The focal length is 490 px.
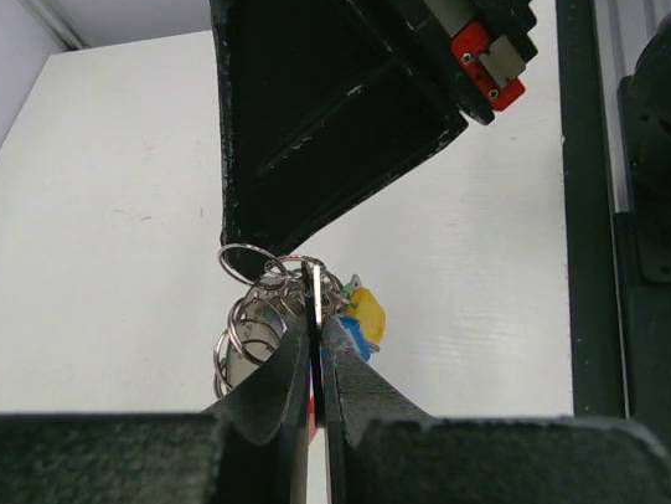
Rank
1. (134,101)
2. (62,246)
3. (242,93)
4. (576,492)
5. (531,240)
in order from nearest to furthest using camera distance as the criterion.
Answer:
(576,492) < (242,93) < (531,240) < (62,246) < (134,101)

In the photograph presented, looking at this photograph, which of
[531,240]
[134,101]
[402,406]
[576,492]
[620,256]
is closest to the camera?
[576,492]

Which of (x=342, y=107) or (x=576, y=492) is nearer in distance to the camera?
(x=576, y=492)

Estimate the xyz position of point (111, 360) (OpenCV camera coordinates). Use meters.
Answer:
(-0.211, 0.102, 0.445)

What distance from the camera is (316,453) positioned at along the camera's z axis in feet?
1.193

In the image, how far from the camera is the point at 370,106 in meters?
0.124

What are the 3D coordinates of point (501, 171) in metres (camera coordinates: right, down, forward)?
(0.146, -0.070, 0.435)

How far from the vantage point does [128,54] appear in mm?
661

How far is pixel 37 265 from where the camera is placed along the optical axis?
0.525m

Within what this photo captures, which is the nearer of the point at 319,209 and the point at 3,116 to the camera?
the point at 319,209

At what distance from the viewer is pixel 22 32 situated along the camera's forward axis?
67.8 centimetres

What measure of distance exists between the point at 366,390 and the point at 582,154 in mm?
407

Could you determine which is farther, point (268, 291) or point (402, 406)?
point (268, 291)

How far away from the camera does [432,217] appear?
43.1cm

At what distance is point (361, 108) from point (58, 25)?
78.1 cm

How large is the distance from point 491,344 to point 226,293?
0.235 m

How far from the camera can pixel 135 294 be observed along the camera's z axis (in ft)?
1.553

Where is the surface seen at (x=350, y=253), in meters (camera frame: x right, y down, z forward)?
(0.013, 0.002, 0.434)

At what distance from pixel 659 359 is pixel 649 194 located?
12.9 cm

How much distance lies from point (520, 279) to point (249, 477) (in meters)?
0.373

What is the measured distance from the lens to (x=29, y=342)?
480 mm

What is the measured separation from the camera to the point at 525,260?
393 millimetres
